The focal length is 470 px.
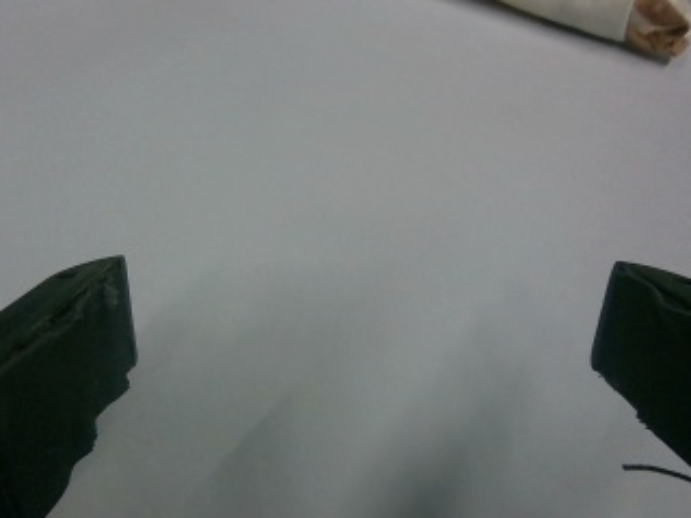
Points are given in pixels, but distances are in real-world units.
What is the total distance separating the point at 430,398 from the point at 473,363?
0.018 metres

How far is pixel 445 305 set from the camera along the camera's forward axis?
152 mm

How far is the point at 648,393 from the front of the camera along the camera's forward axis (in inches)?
3.13

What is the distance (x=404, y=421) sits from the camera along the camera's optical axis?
129 mm

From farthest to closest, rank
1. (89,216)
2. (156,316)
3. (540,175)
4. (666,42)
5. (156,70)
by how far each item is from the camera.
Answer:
(666,42) > (156,70) > (540,175) > (89,216) > (156,316)

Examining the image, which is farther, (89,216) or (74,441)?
(89,216)

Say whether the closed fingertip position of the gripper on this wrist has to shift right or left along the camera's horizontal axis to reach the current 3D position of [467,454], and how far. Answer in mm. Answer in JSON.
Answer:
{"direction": "right", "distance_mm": 29}

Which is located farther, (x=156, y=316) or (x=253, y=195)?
(x=253, y=195)

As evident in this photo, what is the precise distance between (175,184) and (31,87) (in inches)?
3.94

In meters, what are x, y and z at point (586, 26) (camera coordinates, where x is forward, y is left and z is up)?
(0.257, -0.129, 0.124)

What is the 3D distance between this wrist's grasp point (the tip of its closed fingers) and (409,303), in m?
0.042

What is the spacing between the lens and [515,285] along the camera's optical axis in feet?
0.518

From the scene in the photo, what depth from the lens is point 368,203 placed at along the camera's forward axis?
17.5cm

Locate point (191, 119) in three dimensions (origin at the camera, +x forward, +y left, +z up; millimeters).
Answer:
(199, 67, 60)

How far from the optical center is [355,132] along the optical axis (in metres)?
0.199

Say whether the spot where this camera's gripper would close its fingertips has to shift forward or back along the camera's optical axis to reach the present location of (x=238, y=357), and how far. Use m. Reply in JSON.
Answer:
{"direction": "forward", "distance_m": 0.022}

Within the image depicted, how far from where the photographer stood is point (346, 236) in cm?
16.6

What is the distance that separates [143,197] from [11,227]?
46 mm

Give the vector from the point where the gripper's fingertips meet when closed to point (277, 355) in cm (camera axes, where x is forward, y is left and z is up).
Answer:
(2.3, 2.3, -2.1)

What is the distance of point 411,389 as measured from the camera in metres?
0.134

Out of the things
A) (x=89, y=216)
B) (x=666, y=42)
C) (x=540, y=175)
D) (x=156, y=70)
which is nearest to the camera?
(x=89, y=216)

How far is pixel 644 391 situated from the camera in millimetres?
80

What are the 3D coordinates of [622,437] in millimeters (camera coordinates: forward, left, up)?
(132, -76, -49)

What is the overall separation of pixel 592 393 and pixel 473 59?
173 mm

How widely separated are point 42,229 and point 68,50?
12.1 centimetres

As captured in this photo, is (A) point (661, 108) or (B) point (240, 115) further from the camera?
(A) point (661, 108)

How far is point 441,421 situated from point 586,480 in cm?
3.9
